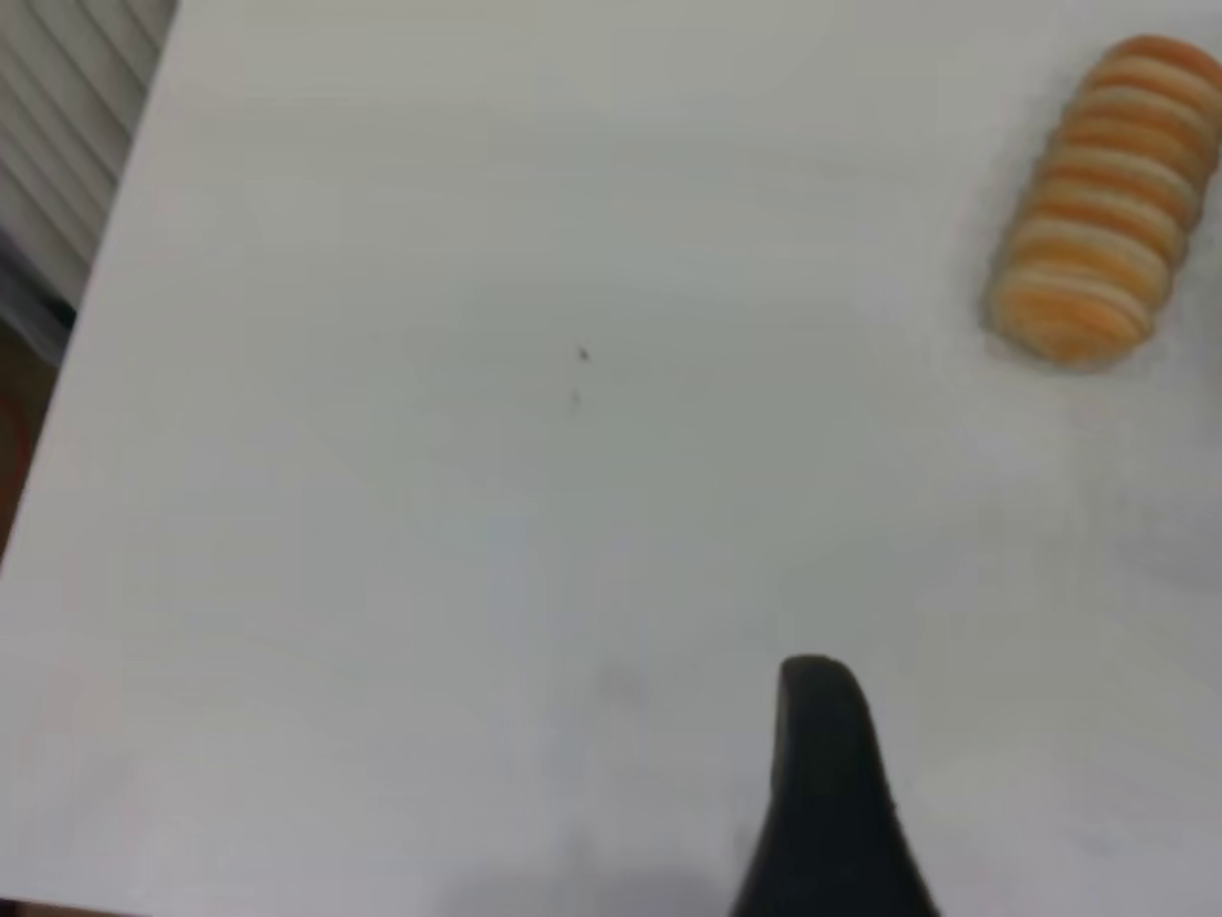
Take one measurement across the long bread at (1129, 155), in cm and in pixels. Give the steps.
Physical size ~ 14.5 cm
Edge pixels: (1049, 362), (1175, 40)
Apparent size = sqrt((1175 - 1049)**2 + (362 - 40)**2) = 346 px
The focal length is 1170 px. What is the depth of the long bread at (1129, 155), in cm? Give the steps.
Distance = focal length * physical size / apparent size = 1170 * 14.5 / 346 = 49.0 cm
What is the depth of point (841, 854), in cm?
8.9
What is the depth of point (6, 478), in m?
1.463
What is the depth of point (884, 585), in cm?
44.2
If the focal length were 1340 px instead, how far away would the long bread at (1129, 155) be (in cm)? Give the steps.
Distance = focal length * physical size / apparent size = 1340 * 14.5 / 346 = 56.2 cm
